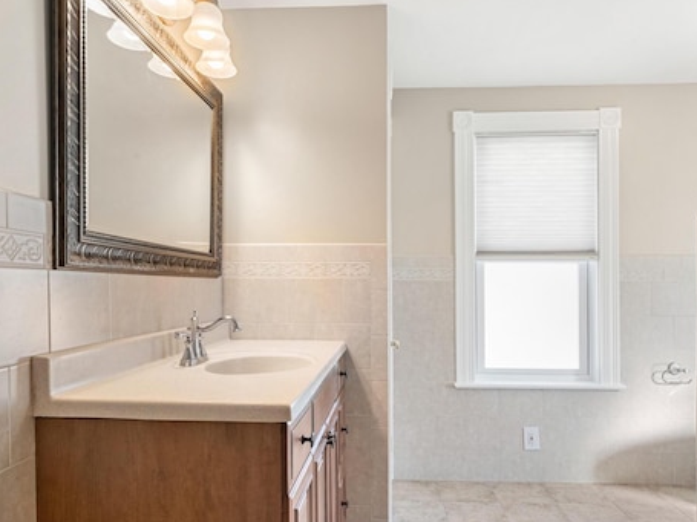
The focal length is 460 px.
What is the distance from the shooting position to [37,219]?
3.37ft

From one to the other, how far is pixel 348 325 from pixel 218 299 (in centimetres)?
59

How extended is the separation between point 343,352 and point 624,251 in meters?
1.84

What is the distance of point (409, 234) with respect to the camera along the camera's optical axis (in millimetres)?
2783

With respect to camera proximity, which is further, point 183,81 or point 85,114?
point 183,81

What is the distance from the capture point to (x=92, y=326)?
3.89 ft

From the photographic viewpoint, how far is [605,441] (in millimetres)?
2625

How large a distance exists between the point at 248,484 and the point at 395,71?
7.71 feet

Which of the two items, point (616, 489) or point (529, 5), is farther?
point (616, 489)

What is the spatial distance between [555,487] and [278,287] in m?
1.98

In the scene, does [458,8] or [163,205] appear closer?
[163,205]

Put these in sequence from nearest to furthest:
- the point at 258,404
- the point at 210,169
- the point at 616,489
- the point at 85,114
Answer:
the point at 258,404, the point at 85,114, the point at 210,169, the point at 616,489

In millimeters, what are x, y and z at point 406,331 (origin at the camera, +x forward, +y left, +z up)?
(2756, -351, -429)

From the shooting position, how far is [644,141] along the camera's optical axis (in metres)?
2.70

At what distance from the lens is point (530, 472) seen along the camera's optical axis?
104 inches

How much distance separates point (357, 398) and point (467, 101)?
1872 mm

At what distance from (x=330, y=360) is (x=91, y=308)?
707 mm

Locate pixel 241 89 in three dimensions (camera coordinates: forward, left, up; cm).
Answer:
(214, 48, 77)

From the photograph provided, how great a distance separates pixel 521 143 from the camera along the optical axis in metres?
2.78

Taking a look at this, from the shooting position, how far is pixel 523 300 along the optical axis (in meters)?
2.82

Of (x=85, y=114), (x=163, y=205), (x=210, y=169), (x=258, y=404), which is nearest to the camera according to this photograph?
(x=258, y=404)

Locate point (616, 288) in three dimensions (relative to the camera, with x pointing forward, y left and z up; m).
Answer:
(2.66, -1.56, -0.17)

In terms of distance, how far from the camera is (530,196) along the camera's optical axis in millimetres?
2767
